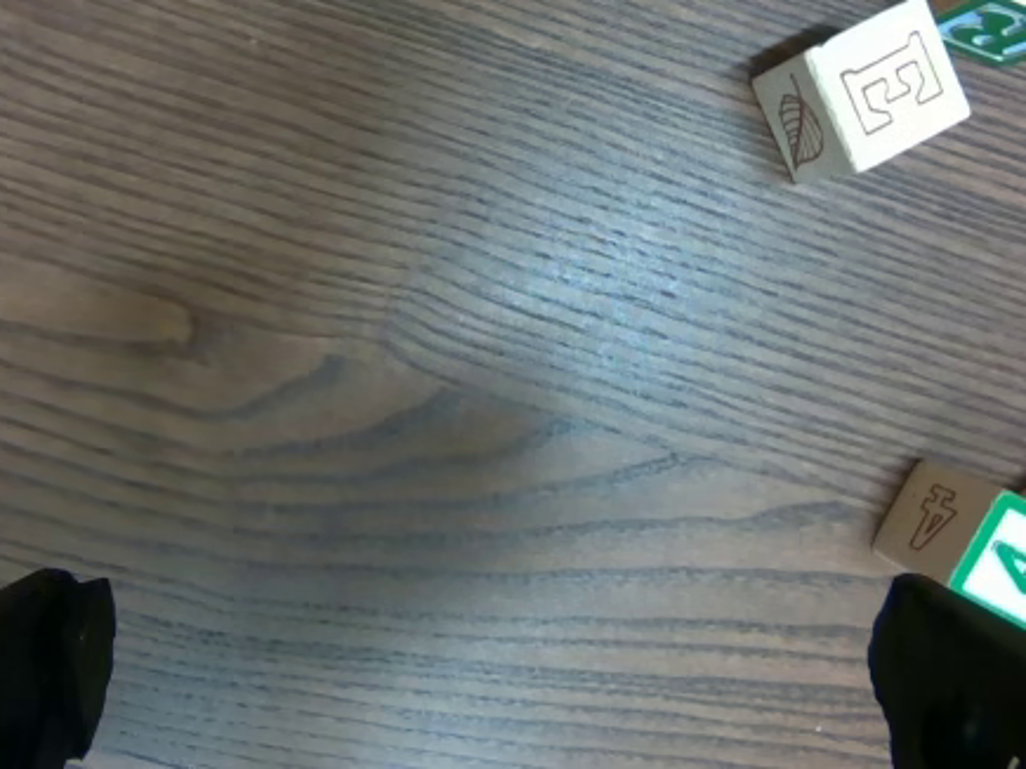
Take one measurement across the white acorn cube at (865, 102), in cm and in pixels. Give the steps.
Real span ~ 3.0 cm
Edges: (834, 38), (893, 157)
Span in pixels = sqrt((893 - 834)**2 + (157 - 38)**2) = 133 px
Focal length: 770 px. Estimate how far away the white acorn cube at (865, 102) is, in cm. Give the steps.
Distance = focal length * real span / span in pixels = 770 * 3.0 / 133 = 17.4 cm
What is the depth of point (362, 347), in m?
0.199
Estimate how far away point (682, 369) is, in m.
0.206
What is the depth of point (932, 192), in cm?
20.6
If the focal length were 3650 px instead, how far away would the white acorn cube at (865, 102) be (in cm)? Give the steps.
Distance = focal length * real span / span in pixels = 3650 * 3.0 / 133 = 82.3 cm
